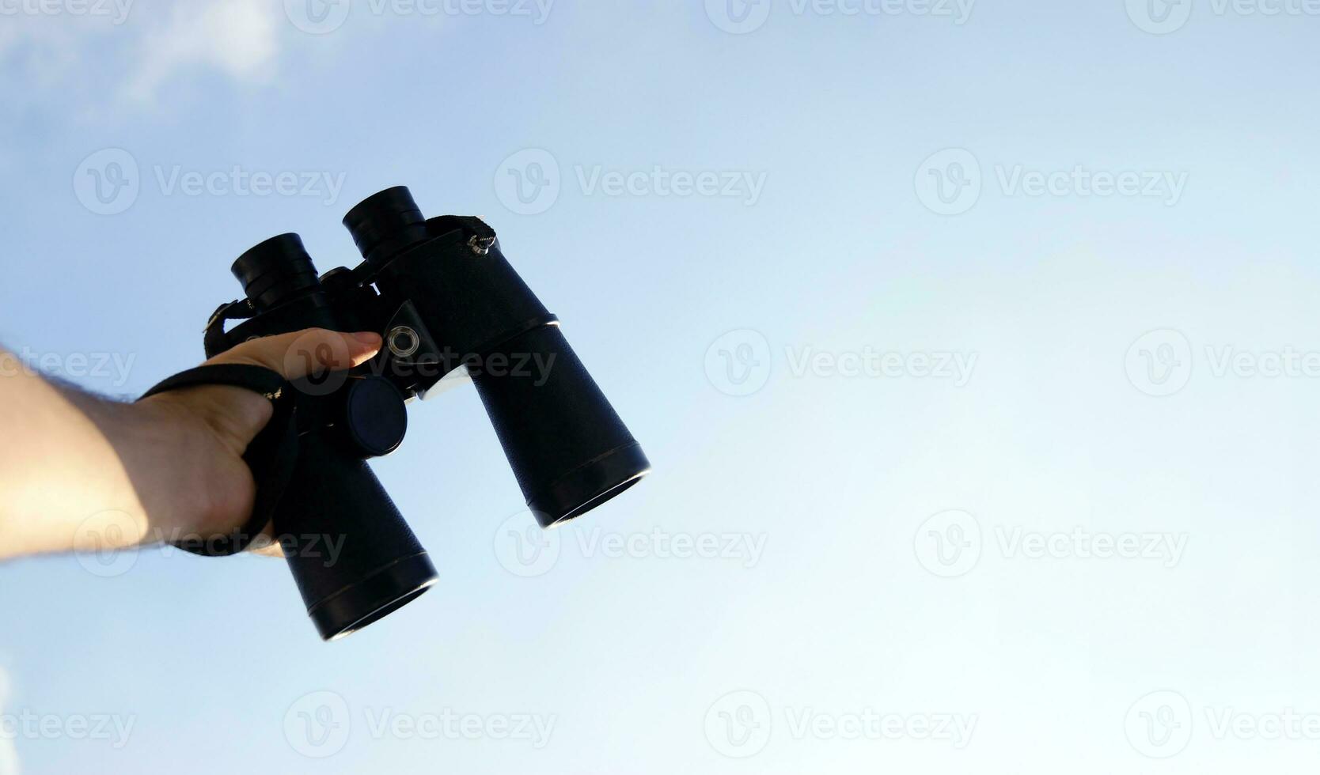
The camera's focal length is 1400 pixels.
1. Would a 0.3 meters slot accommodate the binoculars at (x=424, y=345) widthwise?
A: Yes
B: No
A
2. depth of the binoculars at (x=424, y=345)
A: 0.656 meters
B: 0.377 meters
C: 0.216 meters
A
